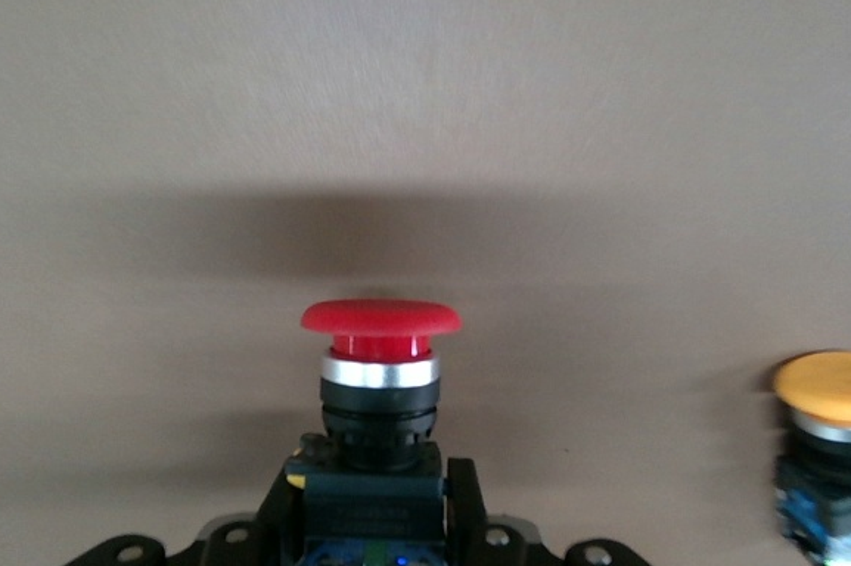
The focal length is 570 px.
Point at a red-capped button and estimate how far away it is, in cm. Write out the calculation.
Location: (382, 330)
Edges: (314, 330), (454, 330)
Size in the image = 454 − 314 = 140 px
Physical size ≈ 3.5 cm
Distance = focal length × physical size / size in the image = 570 × 3.5 / 140 = 14.2 cm
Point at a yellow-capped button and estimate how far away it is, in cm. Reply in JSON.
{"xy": [841, 386], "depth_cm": 19.5}
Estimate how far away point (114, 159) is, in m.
0.18
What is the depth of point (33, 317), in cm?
18.8
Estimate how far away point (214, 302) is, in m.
0.19
